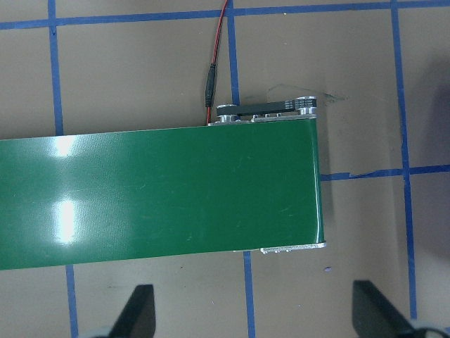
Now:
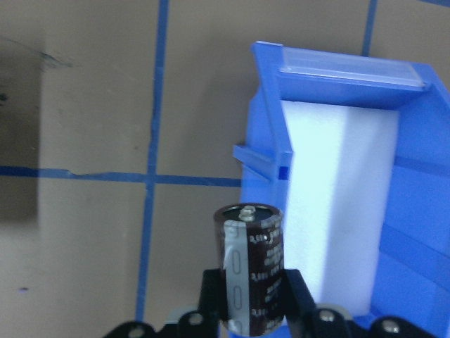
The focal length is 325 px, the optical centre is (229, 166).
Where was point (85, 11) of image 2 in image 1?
[347, 61]
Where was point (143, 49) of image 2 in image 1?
[388, 78]
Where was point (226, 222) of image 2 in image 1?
moved
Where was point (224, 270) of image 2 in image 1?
moved
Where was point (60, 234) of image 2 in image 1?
[348, 221]
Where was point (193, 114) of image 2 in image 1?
[429, 118]
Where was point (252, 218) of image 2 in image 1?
out of view
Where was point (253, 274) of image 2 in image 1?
moved
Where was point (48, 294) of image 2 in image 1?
[343, 271]
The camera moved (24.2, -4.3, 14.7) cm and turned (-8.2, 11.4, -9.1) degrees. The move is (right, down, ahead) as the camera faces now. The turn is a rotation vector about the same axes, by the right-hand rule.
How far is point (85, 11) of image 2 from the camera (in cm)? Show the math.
In image 1: (347, 61)
Lens distortion: small
With the camera's turn undone = (347, 61) rotated by (8.2, -11.4, 9.1) degrees = (301, 30)
Shift in x = 301 - 85 = 216 px
Pixels from centre = 301 - 229 = 72 px
Depth = (focal length · move right - pixels from centre · move ahead) / shift = (325 · 24.2 - 72 · 14.7) / 216 = (7865 - 1058.4) / 216 = 6806.6 / 216 = 31.5 cm
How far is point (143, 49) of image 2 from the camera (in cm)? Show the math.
In image 1: (388, 78)
Lens distortion: small
With the camera's turn undone = (388, 78) rotated by (8.2, -11.4, 9.1) degrees = (334, 56)
Shift in x = 334 - 143 = 191 px
Pixels from centre = 334 - 229 = 105 px
Depth = (focal length · move right - pixels from centre · move ahead) / shift = (325 · 24.2 - 105 · 14.7) / 191 = (7865 - 1543.5) / 191 = 6321.5 / 191 = 33.1 cm
